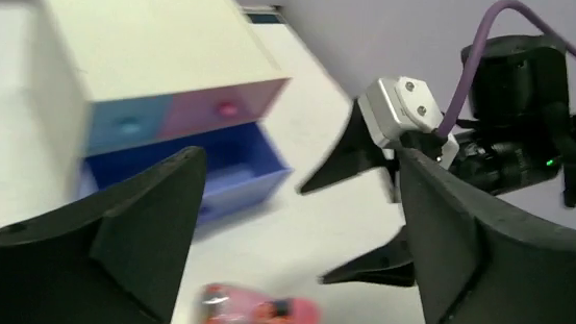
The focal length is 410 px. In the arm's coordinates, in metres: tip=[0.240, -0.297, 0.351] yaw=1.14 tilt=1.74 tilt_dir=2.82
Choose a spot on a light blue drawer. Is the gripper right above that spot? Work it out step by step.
Light blue drawer: pixel (122, 123)
Spot straight below the gripper: below the image
Error right in the image ≈ -0.081 m
Error up in the image ≈ 0.183 m
Image right, in the arm's axes = (cos(yaw), sin(yaw)) = (cos(1.14), sin(1.14)) = (0.418, 0.909)
Image up, in the arm's axes = (-sin(yaw), cos(yaw)) = (-0.909, 0.418)
Move = error right × image right + error up × image up = -0.081 × (0.418, 0.909) + 0.183 × (-0.909, 0.418) = (-0.200, 0.003) m
Goal = tip + move = (0.240, -0.297) + (-0.200, 0.003) = (0.040, -0.294) m
Length of the move = √((-0.200)² + 0.003²) = 0.200 m
Lined up (within 0.02 m)? 0.200 ≥ 0.02, so no
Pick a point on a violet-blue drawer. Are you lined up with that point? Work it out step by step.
Violet-blue drawer: pixel (247, 170)
Spot straight below the gripper: below the image
Error right in the image ≈ 0.082 m
Error up in the image ≈ 0.290 m
Image right, in the arm's axes = (cos(yaw), sin(yaw)) = (cos(1.14), sin(1.14)) = (0.418, 0.909)
Image up, in the arm's axes = (-sin(yaw), cos(yaw)) = (-0.909, 0.418)
Move = error right × image right + error up × image up = 0.082 × (0.418, 0.909) + 0.290 × (-0.909, 0.418) = (-0.229, 0.196) m
Goal = tip + move = (0.240, -0.297) + (-0.229, 0.196) = (0.011, -0.101) m
Length of the move = √((-0.229)² + 0.196²) = 0.301 m
Lined up (within 0.02 m)? 0.301 ≥ 0.02, so no
